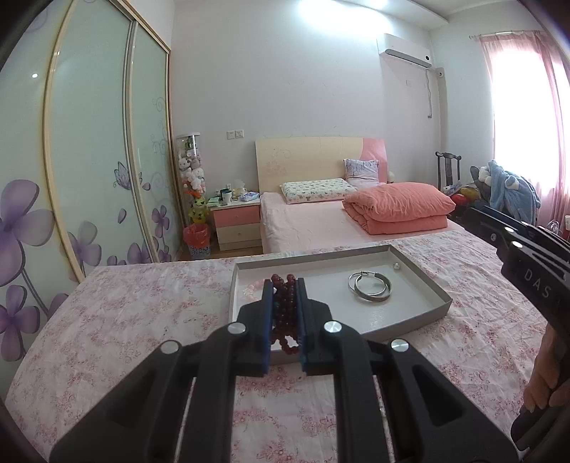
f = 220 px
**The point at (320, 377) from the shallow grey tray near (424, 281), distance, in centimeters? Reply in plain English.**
The point at (320, 377) and the shallow grey tray near (424, 281) are 24.7 cm apart.

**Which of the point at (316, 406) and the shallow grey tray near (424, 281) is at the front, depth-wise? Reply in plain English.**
In the depth comparison of the point at (316, 406) and the shallow grey tray near (424, 281), the closer one is the point at (316, 406).

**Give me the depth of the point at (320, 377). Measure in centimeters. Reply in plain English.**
The distance between the lens and the point at (320, 377) is 21.2 cm.

